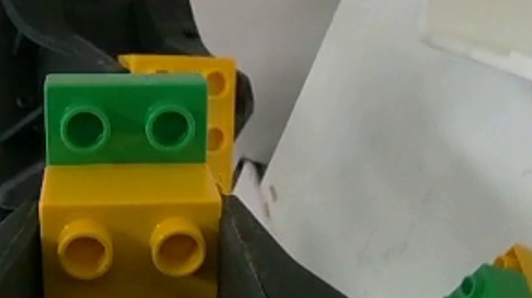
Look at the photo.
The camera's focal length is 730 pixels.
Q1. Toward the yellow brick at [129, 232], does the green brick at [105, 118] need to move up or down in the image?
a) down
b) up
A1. a

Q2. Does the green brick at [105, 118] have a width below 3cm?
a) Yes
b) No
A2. a

